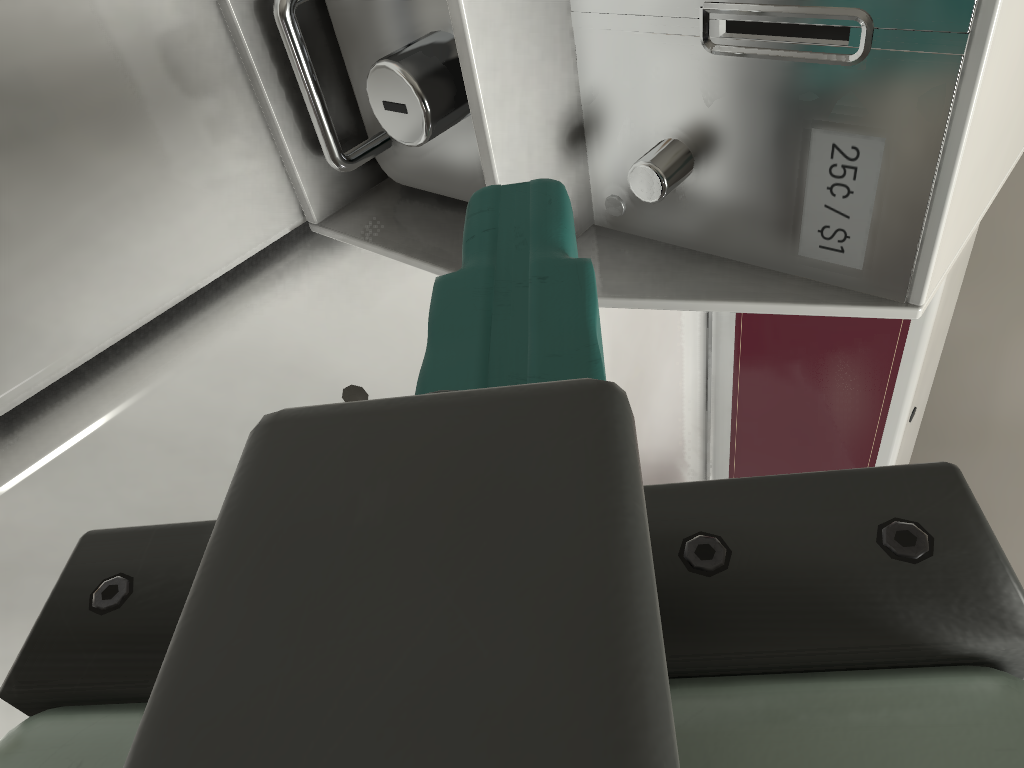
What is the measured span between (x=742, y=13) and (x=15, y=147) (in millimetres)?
183

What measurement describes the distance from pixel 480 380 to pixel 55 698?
0.199ft

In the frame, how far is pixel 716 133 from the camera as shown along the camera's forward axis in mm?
181

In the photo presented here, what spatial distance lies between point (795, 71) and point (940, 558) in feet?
0.426

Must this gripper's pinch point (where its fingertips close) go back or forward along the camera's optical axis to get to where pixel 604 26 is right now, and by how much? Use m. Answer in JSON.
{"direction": "forward", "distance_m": 0.028}

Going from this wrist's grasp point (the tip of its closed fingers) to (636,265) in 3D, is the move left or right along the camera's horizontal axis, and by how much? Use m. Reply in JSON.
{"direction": "right", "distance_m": 0.033}

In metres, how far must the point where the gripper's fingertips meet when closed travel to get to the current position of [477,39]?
0.050

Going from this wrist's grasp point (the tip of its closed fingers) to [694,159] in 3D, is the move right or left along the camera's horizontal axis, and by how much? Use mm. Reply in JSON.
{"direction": "right", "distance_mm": 45}

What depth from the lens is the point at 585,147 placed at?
0.211 metres

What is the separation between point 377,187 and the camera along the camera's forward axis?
0.275 meters

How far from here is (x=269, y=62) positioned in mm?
227

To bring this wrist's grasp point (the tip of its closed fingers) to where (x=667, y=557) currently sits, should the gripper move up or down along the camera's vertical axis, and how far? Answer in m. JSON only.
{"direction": "down", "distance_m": 0.047}

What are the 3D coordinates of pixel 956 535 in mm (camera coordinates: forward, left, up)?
(65, -40, -14)

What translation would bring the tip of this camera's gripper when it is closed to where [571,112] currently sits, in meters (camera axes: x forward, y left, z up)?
(0.046, -0.013, 0.044)

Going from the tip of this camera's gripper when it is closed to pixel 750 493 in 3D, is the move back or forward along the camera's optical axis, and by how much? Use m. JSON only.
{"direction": "back", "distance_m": 0.083}

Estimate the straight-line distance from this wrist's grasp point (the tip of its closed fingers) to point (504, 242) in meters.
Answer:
0.026

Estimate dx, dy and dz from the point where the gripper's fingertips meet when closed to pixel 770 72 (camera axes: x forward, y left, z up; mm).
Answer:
(8, -55, 39)

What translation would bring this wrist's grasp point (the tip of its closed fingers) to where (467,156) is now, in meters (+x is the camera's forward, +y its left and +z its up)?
(0.076, 0.017, 0.042)

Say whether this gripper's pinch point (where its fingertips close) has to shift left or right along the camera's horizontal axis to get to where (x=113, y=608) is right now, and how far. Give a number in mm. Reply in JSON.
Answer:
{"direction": "left", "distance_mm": 44}

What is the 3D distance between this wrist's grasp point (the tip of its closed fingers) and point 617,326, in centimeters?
32.4
